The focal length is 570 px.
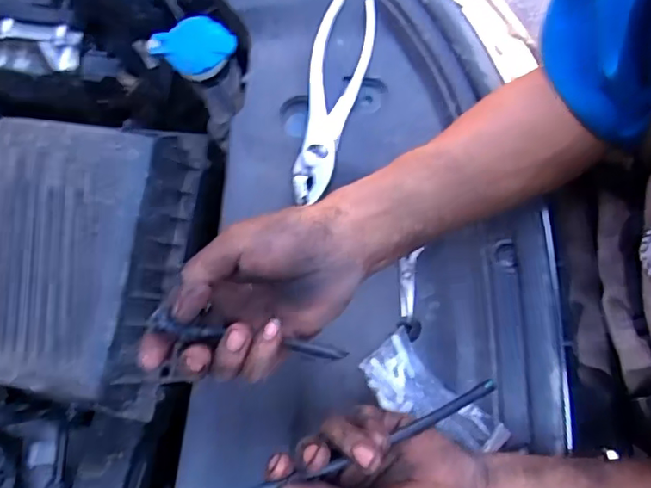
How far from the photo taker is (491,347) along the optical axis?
0.447m

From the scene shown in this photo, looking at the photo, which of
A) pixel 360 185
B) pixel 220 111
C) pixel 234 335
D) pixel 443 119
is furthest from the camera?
pixel 220 111

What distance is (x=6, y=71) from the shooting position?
0.650 m

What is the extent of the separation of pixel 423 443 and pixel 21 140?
45.9 centimetres

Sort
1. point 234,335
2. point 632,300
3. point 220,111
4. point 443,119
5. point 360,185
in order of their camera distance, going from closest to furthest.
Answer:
1. point 234,335
2. point 360,185
3. point 632,300
4. point 443,119
5. point 220,111

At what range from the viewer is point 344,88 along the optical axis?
50.3cm

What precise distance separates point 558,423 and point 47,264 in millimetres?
448

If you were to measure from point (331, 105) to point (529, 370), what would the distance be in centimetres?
26.4

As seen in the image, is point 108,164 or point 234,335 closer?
point 234,335

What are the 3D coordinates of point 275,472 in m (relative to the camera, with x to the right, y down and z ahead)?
(-0.029, 0.128, 0.337)

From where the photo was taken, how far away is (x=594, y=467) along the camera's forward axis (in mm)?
375

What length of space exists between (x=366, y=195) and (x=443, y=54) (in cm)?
18.9

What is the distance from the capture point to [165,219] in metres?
0.580

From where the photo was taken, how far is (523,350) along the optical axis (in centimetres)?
43.9

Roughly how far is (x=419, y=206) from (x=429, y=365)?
0.145m

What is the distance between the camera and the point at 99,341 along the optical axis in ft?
1.744

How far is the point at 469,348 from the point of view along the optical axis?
450mm

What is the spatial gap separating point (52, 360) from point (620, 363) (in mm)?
477

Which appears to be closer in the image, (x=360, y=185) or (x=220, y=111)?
(x=360, y=185)

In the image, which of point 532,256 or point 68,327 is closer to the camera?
point 532,256

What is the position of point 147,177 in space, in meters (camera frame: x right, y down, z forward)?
(-0.174, -0.065, 0.550)

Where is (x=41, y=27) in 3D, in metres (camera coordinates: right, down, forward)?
(-0.315, -0.241, 0.607)

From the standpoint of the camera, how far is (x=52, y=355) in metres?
0.527
